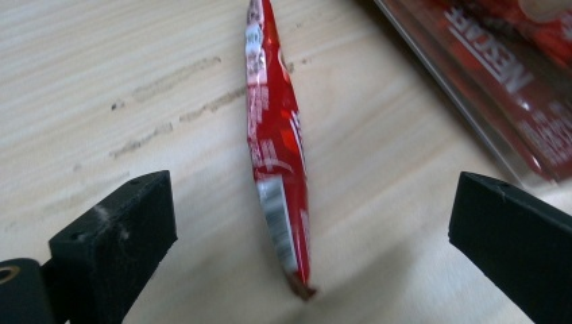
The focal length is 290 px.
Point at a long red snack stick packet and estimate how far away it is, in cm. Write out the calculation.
Position in the image: (274, 138)
Opposite edges: (252, 153), (301, 147)
Size in the image = sqrt((301 - 252)**2 + (153 - 147)**2) = 49 px
Actual size ~ 1.9 cm
Depth = focal length * actual size / size in the image = 290 * 1.9 / 49 = 11.2 cm
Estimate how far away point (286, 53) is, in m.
0.150
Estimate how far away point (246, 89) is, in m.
0.140
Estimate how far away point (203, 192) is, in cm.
12.0
